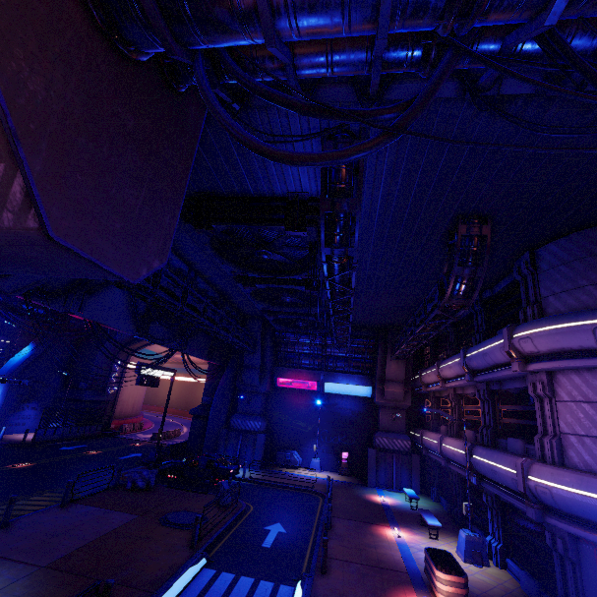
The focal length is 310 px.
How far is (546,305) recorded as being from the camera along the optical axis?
11.7m

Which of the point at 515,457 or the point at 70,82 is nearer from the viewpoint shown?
the point at 70,82

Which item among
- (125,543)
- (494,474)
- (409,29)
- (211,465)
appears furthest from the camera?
(211,465)

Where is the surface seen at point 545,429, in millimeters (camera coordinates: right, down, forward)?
(8689, 4609, 11167)

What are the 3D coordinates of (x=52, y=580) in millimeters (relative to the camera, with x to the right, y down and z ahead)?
(-7232, 8297, 9276)

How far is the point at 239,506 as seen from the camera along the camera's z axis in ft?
56.9

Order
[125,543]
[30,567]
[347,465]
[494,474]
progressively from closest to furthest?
[30,567] < [125,543] < [494,474] < [347,465]

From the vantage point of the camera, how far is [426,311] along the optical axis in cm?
1538

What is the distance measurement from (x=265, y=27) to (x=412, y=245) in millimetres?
11052

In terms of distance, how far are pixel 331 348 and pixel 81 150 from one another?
28000 millimetres

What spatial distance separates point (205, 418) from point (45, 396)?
1712 centimetres

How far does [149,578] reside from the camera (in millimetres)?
9918

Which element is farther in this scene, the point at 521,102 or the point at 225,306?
the point at 225,306

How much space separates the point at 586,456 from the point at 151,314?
65.3 ft

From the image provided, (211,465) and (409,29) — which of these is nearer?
(409,29)

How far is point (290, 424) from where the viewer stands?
30857mm

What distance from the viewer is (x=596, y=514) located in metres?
8.43

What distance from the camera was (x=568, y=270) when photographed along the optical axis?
11066 millimetres

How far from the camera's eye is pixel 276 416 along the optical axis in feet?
103

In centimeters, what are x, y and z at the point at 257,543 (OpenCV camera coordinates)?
(-179, 1054, 1362)

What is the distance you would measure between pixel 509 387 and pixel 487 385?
1683 mm

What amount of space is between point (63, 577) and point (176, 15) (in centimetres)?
1437

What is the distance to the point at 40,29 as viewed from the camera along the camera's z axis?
12.0 feet
